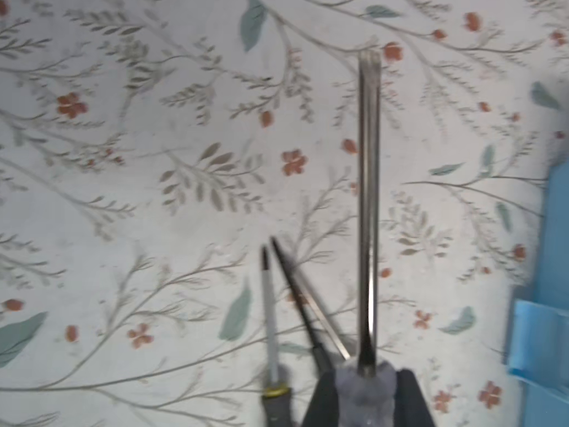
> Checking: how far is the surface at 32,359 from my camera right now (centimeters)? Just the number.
23.1
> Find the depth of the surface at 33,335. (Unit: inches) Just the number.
9.1
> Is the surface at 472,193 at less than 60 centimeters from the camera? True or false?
True.
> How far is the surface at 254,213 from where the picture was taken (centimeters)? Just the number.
24.0
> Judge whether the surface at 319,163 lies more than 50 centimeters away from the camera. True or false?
False.
